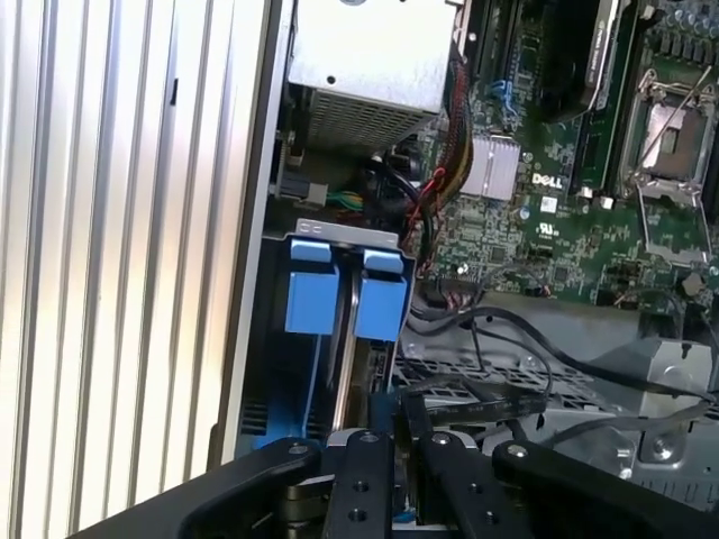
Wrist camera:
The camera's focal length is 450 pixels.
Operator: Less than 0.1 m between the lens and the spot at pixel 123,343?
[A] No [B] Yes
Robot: A
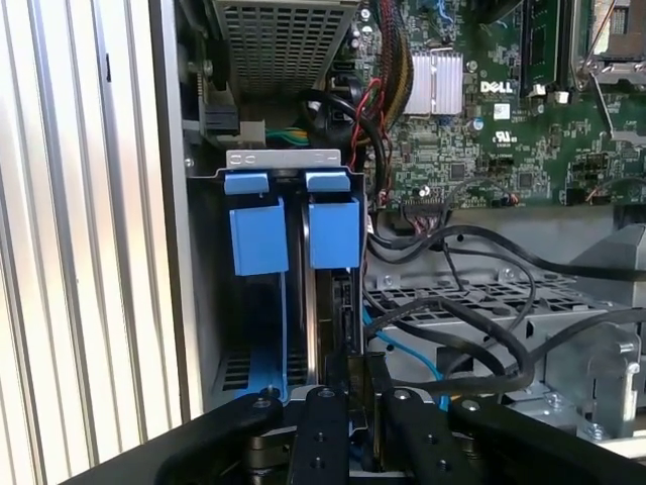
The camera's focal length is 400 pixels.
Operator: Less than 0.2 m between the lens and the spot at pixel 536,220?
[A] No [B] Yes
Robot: A
